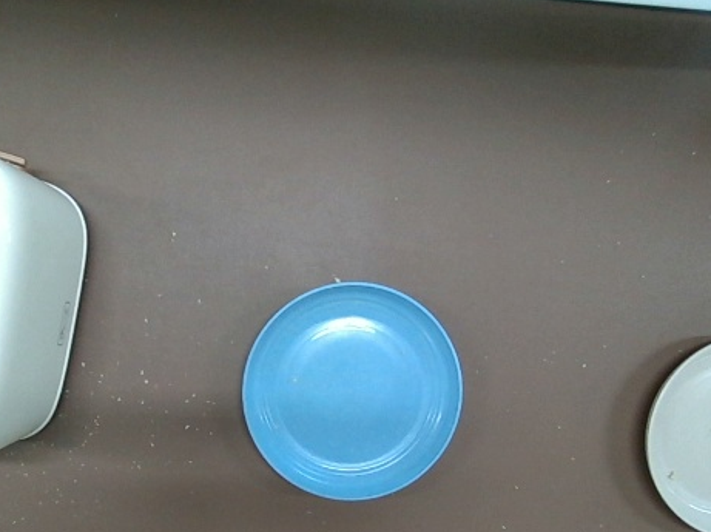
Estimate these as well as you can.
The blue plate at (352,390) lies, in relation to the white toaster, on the right side of it in the image.
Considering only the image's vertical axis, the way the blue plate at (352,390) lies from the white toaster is down.
